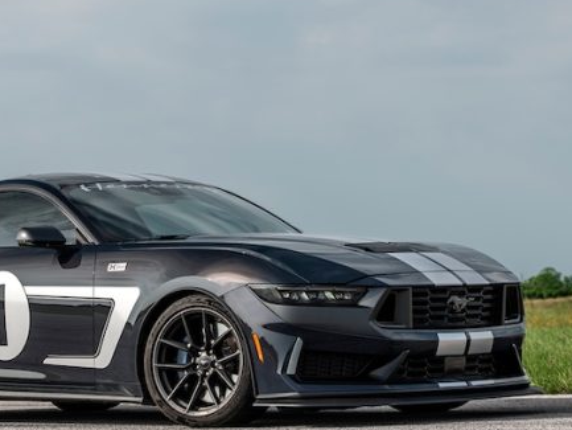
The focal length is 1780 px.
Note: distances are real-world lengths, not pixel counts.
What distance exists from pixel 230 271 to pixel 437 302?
3.71 feet

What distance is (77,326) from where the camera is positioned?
10.0m

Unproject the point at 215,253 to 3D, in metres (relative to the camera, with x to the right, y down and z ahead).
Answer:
(-0.38, 0.21, 9.62)

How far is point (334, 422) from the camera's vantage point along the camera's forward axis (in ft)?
31.6

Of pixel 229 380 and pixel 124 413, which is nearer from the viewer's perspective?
pixel 229 380

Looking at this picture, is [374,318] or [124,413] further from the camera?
[124,413]

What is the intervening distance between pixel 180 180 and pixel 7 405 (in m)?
2.58

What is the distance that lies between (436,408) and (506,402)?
83 centimetres

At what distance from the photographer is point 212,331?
954cm

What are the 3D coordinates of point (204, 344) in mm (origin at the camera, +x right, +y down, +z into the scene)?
(-438, 691, 9522)

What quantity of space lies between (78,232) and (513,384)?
2.63 meters

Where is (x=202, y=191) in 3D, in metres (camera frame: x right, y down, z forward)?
(-0.53, -0.15, 11.30)

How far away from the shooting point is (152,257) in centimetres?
982

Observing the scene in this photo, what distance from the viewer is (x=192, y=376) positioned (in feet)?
31.2

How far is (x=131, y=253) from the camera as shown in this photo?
9.94 m

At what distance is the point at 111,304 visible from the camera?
9862mm

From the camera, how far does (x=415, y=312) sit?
31.1ft

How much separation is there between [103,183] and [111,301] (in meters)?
1.21

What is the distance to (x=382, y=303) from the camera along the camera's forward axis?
933 centimetres

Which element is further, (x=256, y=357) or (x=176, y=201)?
(x=176, y=201)

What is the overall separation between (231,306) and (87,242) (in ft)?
4.23
